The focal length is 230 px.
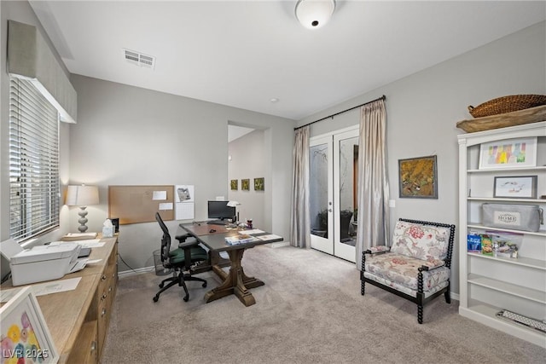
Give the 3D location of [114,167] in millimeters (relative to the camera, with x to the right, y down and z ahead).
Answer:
(-2346, -215, 3461)

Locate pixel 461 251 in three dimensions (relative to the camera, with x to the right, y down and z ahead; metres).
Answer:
(1.97, 0.73, 2.45)

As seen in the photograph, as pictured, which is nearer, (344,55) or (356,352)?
(356,352)

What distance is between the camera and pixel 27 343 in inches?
31.6

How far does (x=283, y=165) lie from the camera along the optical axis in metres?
5.23

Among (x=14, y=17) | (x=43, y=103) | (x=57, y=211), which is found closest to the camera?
(x=14, y=17)

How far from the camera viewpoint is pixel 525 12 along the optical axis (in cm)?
210

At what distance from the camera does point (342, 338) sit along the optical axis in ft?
6.85

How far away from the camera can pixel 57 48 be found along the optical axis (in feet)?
8.50

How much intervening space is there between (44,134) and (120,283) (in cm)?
206

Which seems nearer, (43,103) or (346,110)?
(43,103)

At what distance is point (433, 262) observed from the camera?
2.49 m

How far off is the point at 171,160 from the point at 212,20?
2.34 m

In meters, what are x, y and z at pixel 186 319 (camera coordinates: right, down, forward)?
(-0.88, 1.39, 2.37)

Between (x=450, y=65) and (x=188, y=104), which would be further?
(x=188, y=104)

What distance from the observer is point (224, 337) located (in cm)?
210

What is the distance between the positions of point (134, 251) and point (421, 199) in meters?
4.17

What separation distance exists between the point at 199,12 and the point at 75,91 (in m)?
2.14

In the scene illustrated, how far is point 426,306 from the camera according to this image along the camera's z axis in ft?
8.55

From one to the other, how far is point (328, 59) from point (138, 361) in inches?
139

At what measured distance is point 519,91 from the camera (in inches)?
92.4

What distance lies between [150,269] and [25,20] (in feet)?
10.6

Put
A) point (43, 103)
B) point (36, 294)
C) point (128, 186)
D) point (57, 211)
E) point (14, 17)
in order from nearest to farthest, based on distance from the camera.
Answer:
point (36, 294), point (14, 17), point (43, 103), point (57, 211), point (128, 186)
